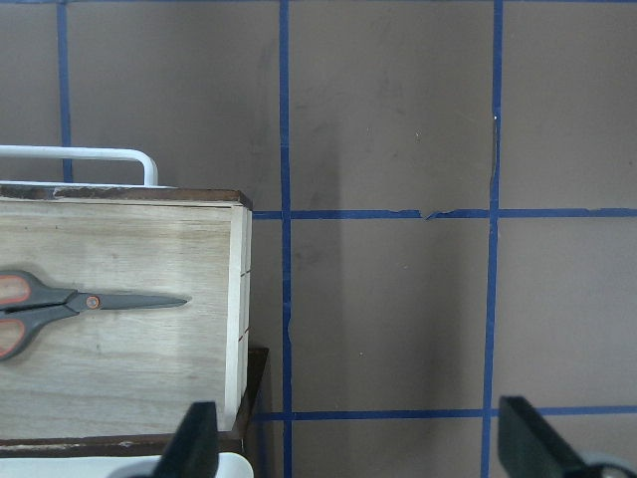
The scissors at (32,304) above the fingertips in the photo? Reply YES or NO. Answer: YES
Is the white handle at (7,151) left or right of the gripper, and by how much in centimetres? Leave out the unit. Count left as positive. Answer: 27.2
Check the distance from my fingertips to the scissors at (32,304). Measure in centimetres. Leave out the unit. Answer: 36.2
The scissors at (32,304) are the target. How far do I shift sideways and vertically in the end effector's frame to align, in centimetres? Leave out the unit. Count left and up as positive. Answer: (26.7, -2.1)
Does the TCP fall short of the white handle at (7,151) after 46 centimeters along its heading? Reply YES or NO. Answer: NO
